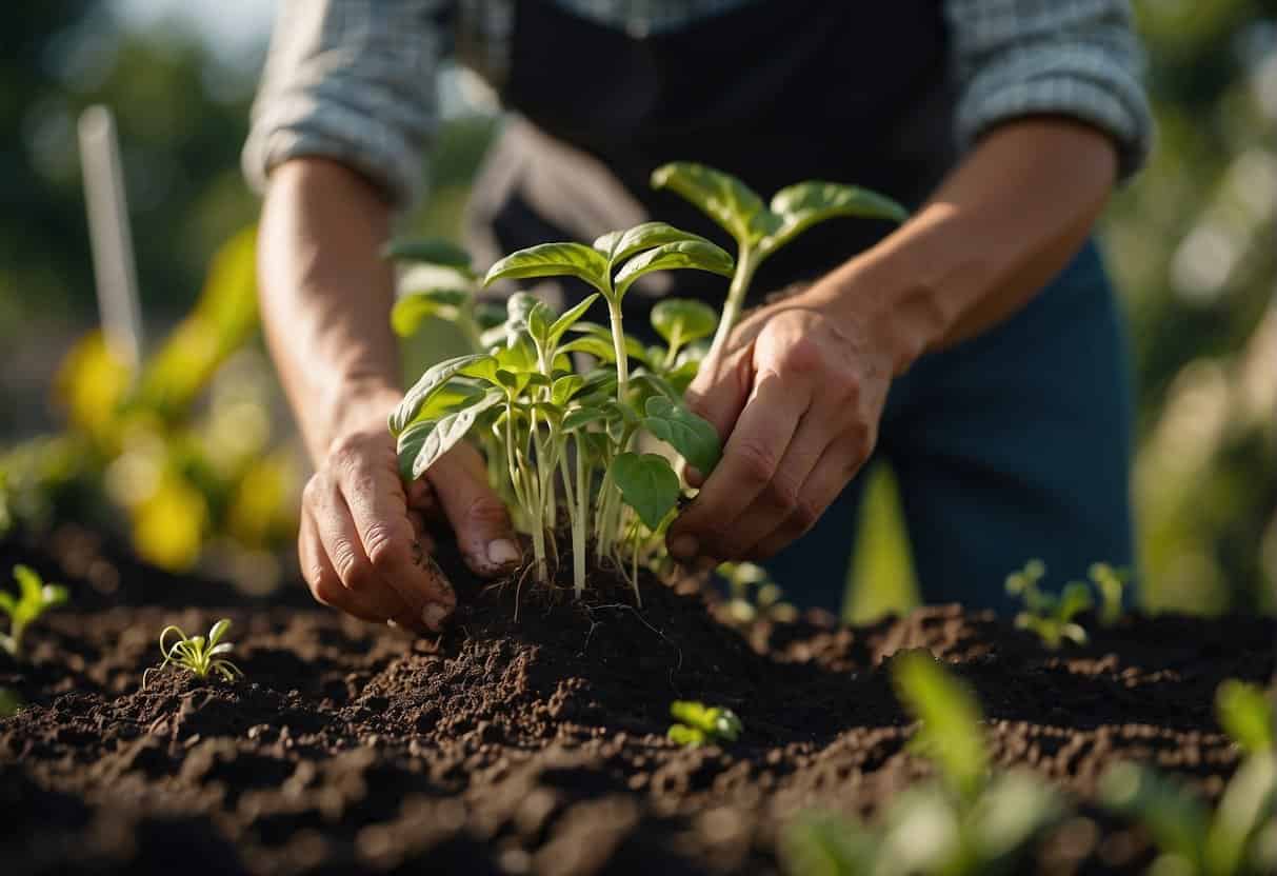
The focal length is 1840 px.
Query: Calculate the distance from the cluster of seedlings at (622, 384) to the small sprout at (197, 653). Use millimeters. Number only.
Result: 270
